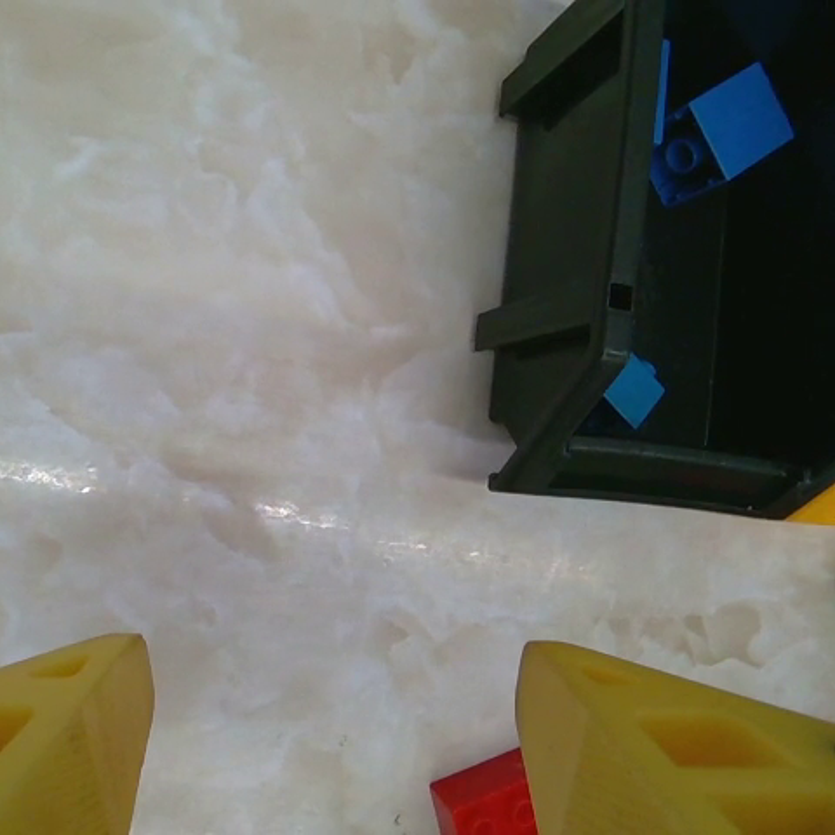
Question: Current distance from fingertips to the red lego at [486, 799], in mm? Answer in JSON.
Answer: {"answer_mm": 177}

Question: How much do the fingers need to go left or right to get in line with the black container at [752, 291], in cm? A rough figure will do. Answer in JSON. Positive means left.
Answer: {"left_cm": -16}

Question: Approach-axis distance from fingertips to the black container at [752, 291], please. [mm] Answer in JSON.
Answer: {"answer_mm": 195}

